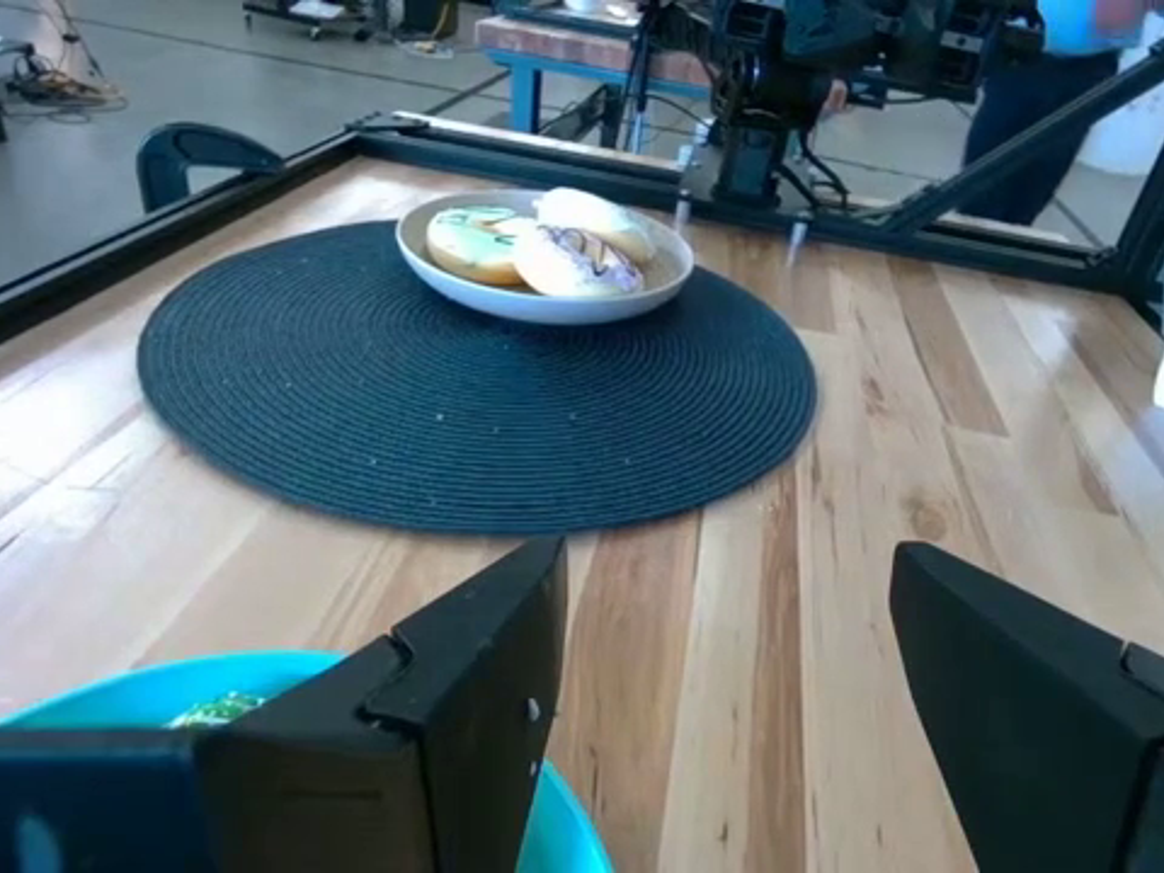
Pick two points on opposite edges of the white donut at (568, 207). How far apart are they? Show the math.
True size ≈ 9.1 cm
Edges: (542, 198), (656, 247)
Apparent size = √((656 − 542)² + (247 − 198)²) = 124 px
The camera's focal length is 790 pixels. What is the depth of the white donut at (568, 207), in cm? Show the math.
Distance from the camera = focal length × true size ÷ apparent size = 790 × 9.1 ÷ 124 = 58.0 cm
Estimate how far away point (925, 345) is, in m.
0.57
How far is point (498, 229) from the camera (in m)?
0.52
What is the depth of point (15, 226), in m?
2.39
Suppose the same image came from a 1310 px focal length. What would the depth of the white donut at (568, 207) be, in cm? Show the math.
Distance from the camera = focal length × true size ÷ apparent size = 1310 × 9.1 ÷ 124 = 96.1 cm
